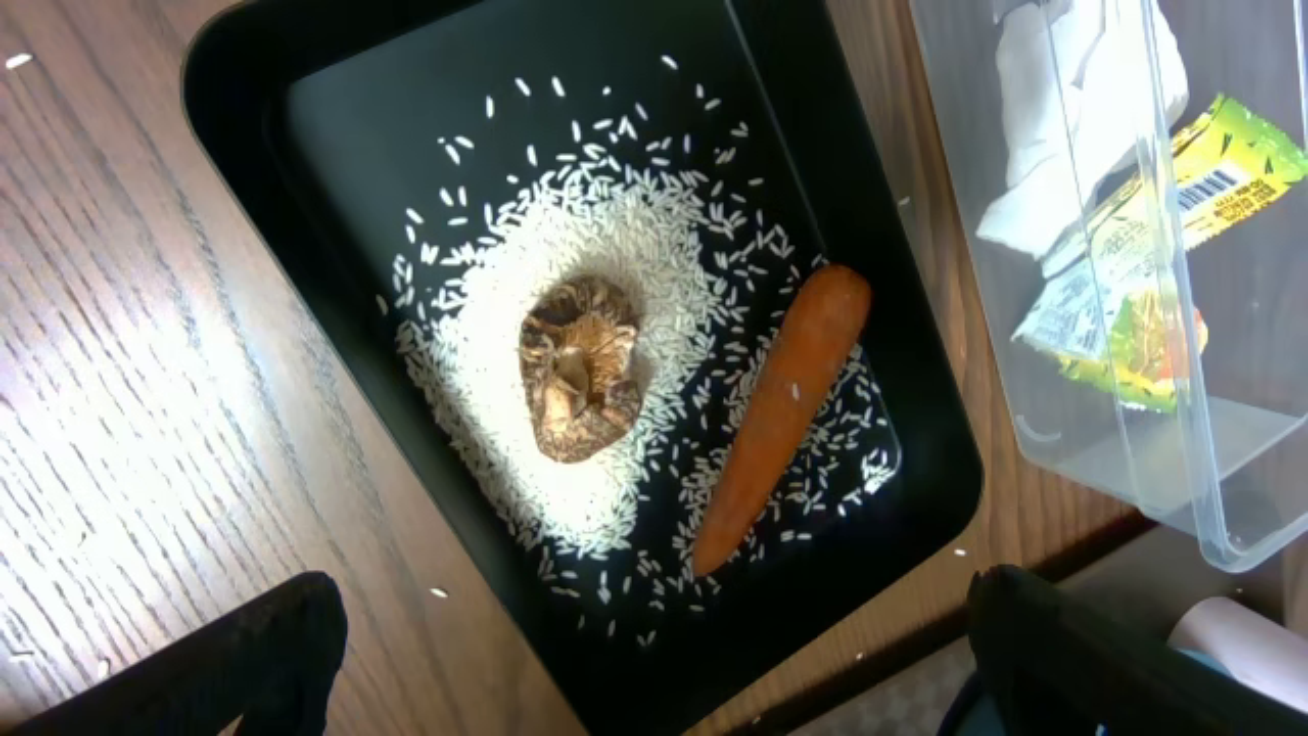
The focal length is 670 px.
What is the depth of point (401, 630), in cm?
25.1
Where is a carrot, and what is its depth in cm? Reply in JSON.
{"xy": [814, 340], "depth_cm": 25.2}
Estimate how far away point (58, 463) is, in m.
0.21
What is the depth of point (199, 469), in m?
0.22
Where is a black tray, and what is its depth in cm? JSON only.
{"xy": [761, 48], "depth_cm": 24.6}
